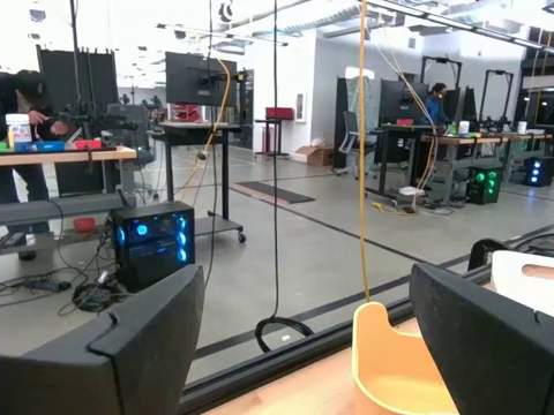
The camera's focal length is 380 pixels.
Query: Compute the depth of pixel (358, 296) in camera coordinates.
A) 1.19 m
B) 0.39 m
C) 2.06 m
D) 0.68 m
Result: C
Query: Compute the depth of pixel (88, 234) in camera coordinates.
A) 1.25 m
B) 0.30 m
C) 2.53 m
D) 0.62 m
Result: C
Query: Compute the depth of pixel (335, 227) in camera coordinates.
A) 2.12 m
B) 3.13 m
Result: B
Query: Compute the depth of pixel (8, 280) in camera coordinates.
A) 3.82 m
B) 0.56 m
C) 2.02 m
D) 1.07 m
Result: C
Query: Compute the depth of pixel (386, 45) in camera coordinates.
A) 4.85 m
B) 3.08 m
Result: A
